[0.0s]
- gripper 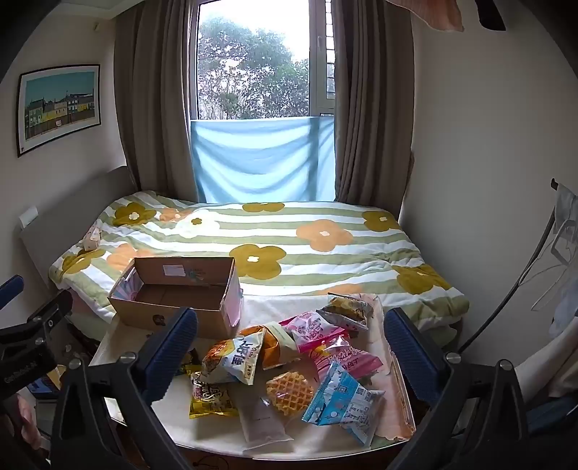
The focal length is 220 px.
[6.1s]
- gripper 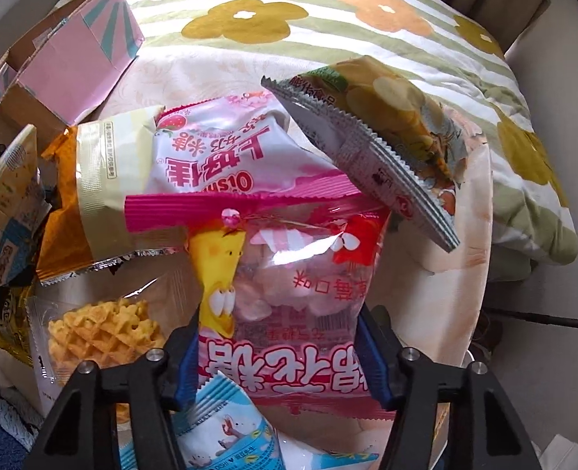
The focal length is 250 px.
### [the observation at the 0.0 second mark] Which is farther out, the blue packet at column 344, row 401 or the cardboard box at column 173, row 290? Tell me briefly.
The cardboard box is farther.

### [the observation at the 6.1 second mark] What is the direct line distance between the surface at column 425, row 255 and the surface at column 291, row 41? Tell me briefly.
The distance is about 20.0 in.

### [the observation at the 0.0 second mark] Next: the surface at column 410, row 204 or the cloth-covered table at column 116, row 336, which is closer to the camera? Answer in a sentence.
The nearer one is the cloth-covered table at column 116, row 336.

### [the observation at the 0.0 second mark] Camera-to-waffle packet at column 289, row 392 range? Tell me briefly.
Roughly 12.7 in from the viewpoint.

